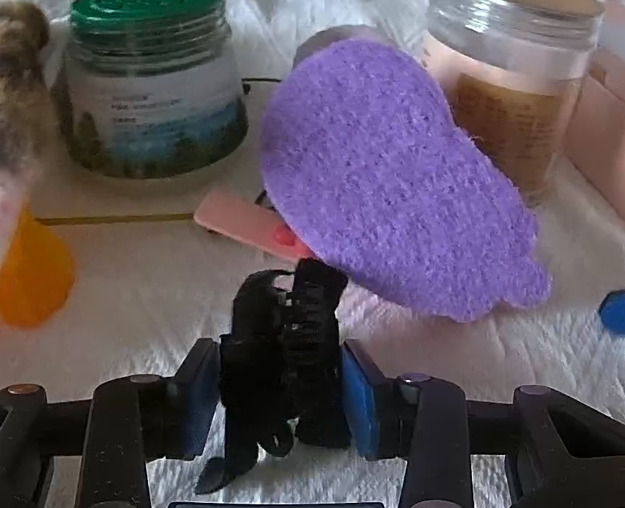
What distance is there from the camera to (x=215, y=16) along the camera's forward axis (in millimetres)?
208

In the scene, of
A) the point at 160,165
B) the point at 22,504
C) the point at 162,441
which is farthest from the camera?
the point at 160,165

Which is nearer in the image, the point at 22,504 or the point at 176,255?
the point at 22,504

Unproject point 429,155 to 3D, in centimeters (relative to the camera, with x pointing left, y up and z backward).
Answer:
(-3.7, 3.1, -16.9)

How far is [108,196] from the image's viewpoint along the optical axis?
21.6cm

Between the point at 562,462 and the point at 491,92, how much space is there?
163 mm

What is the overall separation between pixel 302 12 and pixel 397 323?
273 mm

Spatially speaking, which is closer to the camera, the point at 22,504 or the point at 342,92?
the point at 22,504

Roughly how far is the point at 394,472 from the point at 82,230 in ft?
0.492

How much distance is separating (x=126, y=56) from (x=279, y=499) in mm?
165

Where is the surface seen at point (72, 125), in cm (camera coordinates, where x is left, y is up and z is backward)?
(10.2, 5.4, -21.3)

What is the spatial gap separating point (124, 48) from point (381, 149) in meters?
0.107

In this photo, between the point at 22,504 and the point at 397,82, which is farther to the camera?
the point at 397,82

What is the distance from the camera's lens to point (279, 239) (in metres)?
0.209

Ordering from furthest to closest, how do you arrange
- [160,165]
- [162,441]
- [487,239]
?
[160,165]
[487,239]
[162,441]

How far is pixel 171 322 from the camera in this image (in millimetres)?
183

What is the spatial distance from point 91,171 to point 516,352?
0.609ft

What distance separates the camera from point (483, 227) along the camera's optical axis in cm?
16.4

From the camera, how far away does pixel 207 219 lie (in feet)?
0.690

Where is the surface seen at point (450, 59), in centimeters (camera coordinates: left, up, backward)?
(-5.5, 7.6, -20.2)

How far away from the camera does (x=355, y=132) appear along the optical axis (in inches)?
6.87

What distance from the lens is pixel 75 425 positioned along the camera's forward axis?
8.6 cm

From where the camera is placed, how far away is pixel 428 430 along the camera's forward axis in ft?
0.274
